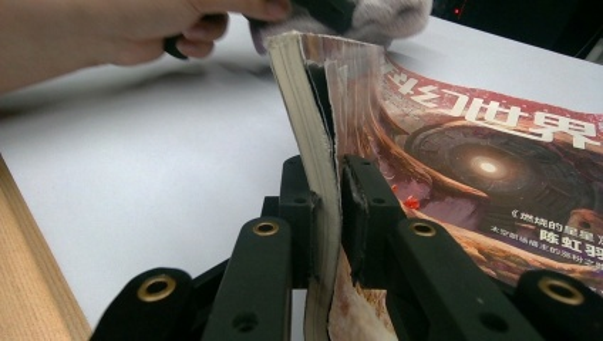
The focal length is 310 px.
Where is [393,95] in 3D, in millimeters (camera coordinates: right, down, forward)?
(75, -61, 252)

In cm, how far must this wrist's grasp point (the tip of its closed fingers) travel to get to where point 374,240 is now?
3.7

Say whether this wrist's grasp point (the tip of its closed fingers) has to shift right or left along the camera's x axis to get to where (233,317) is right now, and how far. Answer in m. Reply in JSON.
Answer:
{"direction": "left", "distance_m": 0.020}

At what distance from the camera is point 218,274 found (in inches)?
2.76

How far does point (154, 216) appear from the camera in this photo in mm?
159

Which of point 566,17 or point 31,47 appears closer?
point 31,47

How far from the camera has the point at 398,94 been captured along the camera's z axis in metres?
0.255

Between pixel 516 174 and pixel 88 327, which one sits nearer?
pixel 88 327

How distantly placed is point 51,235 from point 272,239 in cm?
13.8

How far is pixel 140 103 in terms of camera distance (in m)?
0.235

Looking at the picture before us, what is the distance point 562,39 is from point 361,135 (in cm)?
160.3

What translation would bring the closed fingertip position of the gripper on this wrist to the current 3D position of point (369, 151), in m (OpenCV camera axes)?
(0.034, -0.018, 0.082)

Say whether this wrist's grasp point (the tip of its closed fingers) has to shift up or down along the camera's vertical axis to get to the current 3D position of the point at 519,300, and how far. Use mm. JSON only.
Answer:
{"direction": "down", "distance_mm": 19}

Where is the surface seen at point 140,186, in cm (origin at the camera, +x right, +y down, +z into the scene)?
(-9.0, 0.9, 17.3)

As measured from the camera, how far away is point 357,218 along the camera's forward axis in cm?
8.2

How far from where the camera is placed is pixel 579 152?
0.212 meters

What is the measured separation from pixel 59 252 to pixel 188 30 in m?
0.163

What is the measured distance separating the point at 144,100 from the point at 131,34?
4.9 centimetres

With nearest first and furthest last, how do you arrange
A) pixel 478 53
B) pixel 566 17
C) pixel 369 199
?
1. pixel 369 199
2. pixel 478 53
3. pixel 566 17

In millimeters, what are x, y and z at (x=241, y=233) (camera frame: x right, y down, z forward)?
(-14, 15, 71)

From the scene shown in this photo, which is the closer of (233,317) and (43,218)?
(233,317)

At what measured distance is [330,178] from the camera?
0.083 m

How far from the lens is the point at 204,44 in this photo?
240 mm

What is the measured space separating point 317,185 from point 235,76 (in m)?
0.222

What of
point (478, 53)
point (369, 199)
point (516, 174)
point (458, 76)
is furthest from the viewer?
point (478, 53)

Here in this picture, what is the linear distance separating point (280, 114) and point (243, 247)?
18.0 cm

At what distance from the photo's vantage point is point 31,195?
16.3 centimetres
